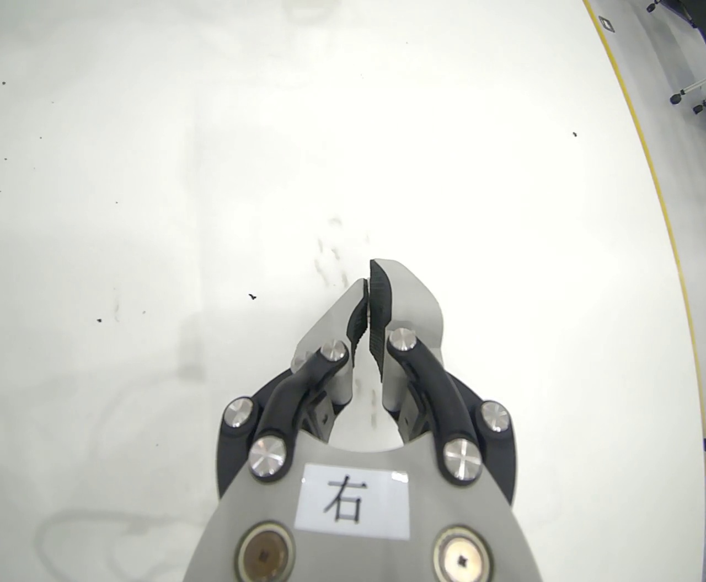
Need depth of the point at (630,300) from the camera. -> 185 mm.
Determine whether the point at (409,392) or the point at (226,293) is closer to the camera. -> The point at (409,392).
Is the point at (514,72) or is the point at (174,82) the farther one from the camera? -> The point at (514,72).
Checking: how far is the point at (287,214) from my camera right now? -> 151 mm.
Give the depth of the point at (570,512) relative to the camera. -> 153 mm.
